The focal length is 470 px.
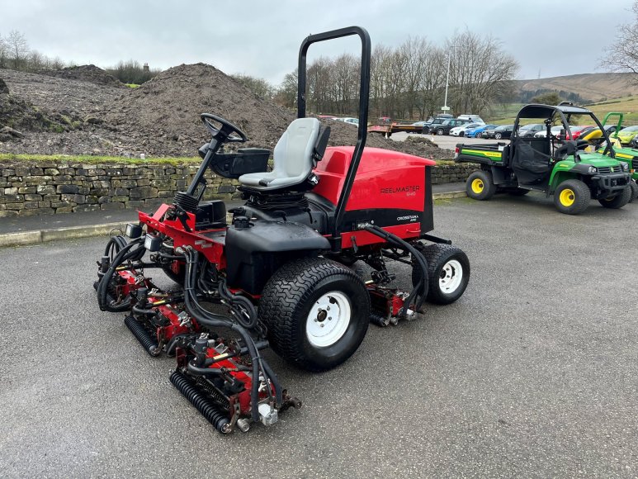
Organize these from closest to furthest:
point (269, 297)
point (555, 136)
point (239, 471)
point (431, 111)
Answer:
point (239, 471) < point (269, 297) < point (555, 136) < point (431, 111)

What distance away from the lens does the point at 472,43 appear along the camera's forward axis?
60.0m

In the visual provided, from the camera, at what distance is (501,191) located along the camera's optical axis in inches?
446

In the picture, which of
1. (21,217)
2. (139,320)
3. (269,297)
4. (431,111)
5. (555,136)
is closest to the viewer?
(269,297)

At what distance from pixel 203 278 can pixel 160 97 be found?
10.2m

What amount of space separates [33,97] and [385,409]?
13366 millimetres

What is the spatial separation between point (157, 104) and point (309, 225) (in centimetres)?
989

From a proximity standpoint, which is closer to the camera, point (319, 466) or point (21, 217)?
point (319, 466)

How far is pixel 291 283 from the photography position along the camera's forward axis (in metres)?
2.93

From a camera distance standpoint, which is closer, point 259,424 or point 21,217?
point 259,424

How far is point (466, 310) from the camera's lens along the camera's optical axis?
433 centimetres

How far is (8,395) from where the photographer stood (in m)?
2.82

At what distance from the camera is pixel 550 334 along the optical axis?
388 cm

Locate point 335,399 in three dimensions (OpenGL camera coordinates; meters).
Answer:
(0.10, -0.97, -2.89)

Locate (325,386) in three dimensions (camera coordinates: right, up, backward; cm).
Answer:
(4, -94, -303)

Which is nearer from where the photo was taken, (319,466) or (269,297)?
(319,466)

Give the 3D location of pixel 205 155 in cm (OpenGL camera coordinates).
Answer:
(-87, 65, -366)

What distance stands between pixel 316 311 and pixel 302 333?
0.71ft

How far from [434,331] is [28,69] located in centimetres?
2878

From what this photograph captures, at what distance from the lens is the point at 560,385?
3.12 metres

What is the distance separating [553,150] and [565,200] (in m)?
1.12

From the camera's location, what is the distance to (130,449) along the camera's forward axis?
241 cm

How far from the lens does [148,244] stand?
3.36 metres
